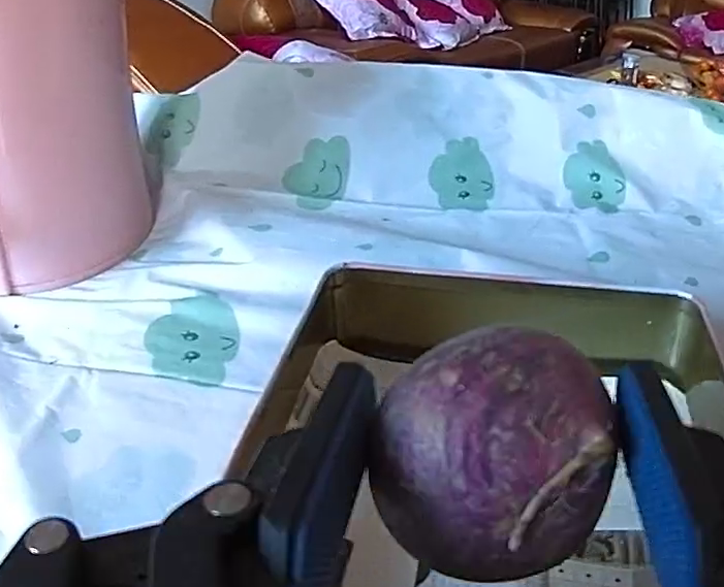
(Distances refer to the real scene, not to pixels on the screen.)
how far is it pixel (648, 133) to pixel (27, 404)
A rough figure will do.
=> around 42 cm
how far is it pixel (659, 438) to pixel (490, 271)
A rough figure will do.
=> around 23 cm
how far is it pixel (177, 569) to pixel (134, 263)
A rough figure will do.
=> around 29 cm
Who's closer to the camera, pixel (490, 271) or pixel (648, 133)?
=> pixel (490, 271)
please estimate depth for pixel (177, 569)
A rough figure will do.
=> around 7 cm
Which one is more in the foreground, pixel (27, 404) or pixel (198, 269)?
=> pixel (27, 404)
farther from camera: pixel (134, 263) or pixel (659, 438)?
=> pixel (134, 263)
